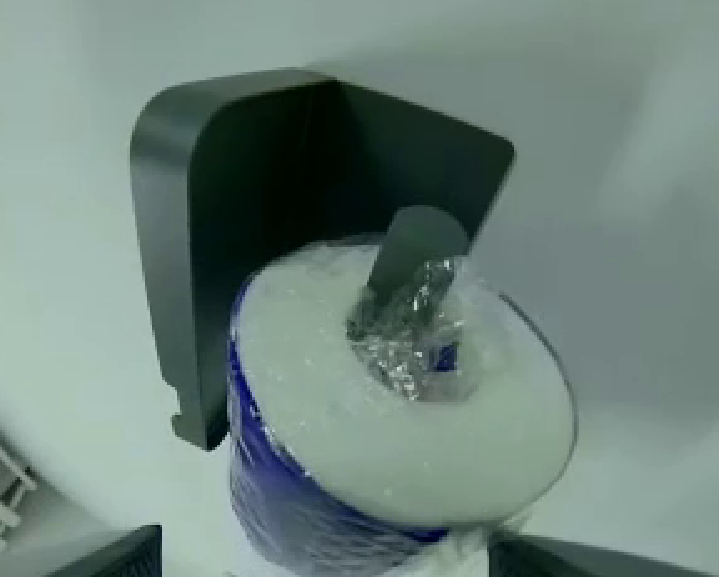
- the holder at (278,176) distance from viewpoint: 138 mm.
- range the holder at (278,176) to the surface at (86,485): 1382 mm.
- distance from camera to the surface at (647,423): 181 mm.
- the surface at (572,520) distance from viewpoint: 244 mm.
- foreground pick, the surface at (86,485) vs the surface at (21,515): The surface at (86,485).
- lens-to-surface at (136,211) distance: 94 mm.
